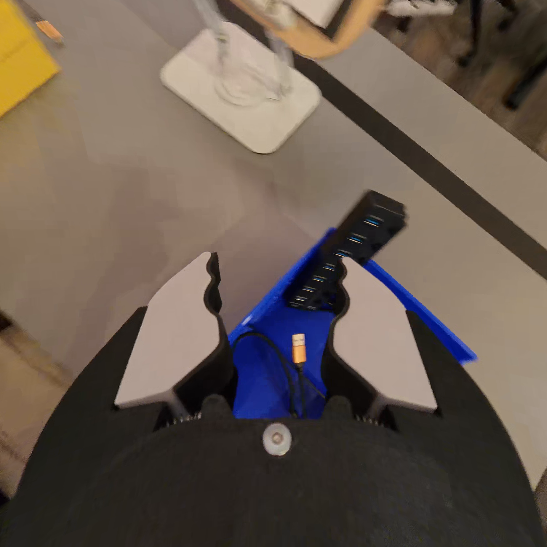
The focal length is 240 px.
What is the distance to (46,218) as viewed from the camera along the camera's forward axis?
349 mm

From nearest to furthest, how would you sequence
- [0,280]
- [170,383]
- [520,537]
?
[520,537], [170,383], [0,280]

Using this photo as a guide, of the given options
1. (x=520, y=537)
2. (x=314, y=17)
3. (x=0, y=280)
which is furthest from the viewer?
(x=0, y=280)

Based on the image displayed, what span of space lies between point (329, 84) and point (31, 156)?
49.0cm

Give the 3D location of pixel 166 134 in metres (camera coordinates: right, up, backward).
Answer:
(-0.171, 0.219, -0.384)

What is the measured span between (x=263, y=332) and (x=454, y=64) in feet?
6.118

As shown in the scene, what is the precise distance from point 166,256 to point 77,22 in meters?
0.431

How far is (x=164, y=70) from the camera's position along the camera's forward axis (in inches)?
15.70

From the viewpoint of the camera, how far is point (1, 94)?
1.150 feet

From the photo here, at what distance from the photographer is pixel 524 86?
4.208ft

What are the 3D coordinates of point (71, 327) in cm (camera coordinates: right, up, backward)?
(-27.4, -7.5, -32.6)

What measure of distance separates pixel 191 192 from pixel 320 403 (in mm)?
363

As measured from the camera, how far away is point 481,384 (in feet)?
1.150

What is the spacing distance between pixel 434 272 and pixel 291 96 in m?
0.376

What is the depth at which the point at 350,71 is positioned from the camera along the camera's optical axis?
43.0cm

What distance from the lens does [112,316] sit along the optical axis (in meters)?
0.333

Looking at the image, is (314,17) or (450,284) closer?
(314,17)

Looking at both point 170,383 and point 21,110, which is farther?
point 21,110

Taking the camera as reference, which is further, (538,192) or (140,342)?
(538,192)

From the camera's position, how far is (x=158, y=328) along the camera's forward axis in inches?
3.12

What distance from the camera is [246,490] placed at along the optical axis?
4.2 cm

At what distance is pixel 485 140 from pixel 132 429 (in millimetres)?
616

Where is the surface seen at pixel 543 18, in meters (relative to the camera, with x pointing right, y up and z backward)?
(1.619, 1.521, -1.425)
